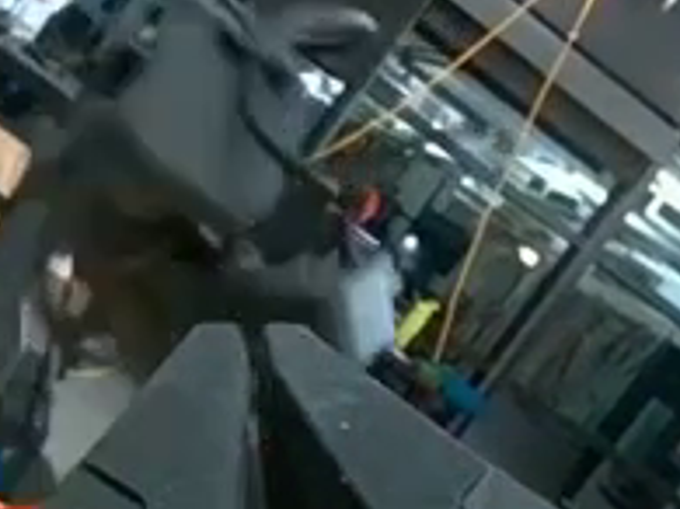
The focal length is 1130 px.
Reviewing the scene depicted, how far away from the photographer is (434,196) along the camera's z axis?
5.041 m

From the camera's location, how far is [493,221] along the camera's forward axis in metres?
5.098

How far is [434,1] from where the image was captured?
16.192ft

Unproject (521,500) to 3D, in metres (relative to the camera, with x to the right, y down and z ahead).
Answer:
(0.011, 0.015, 0.075)

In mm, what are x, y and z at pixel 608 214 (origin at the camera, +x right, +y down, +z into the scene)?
(1136, -183, 5186)

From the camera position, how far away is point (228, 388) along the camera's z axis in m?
0.090

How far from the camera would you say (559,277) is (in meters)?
5.179

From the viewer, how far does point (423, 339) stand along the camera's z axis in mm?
5099

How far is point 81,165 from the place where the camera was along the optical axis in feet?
1.394

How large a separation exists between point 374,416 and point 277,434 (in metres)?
0.010

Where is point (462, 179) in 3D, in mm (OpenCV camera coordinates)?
(502, -330, 5052)

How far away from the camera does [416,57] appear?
495.0 cm

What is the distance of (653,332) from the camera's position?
528.0 cm
